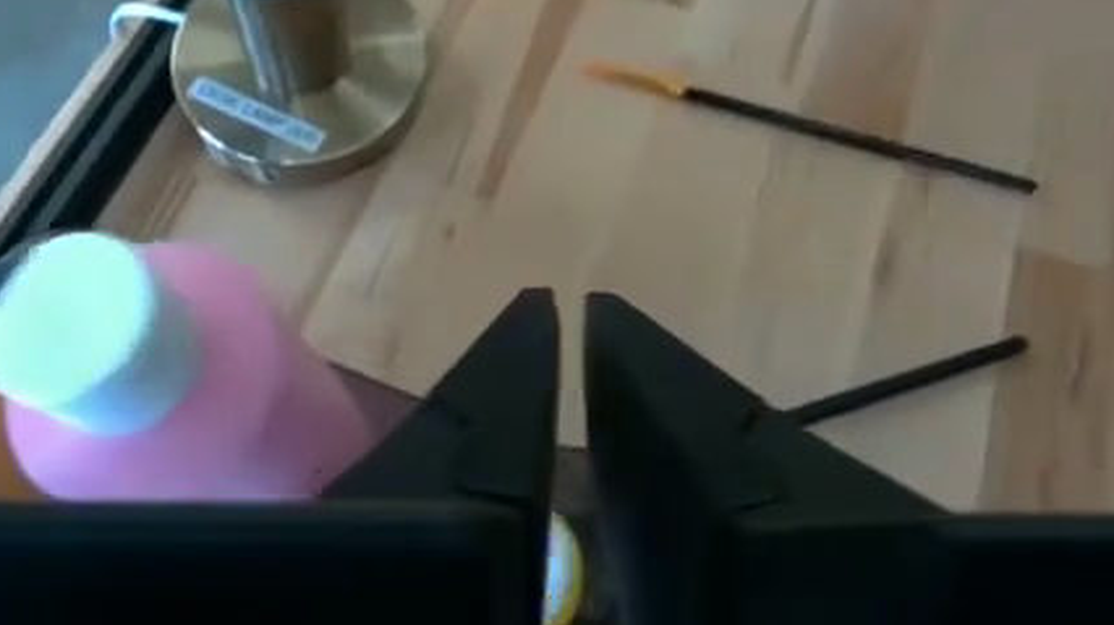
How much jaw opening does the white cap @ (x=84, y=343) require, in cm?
3.1 centimeters.
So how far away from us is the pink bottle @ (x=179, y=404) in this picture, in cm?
13.8 centimeters.
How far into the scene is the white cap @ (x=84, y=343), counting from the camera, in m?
0.123 meters.
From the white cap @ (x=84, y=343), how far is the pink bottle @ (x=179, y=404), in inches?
0.8 inches.
